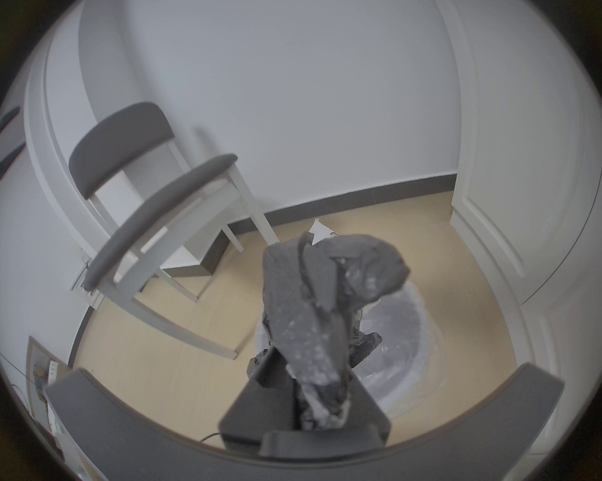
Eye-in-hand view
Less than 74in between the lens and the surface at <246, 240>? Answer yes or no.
yes
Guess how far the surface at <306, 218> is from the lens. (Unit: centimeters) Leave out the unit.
80.4
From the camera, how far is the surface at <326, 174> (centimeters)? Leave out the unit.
64.3
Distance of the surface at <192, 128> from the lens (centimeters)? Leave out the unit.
52.2
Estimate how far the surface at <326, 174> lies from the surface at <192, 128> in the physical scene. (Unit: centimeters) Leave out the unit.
61.6
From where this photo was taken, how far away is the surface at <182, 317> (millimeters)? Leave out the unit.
600
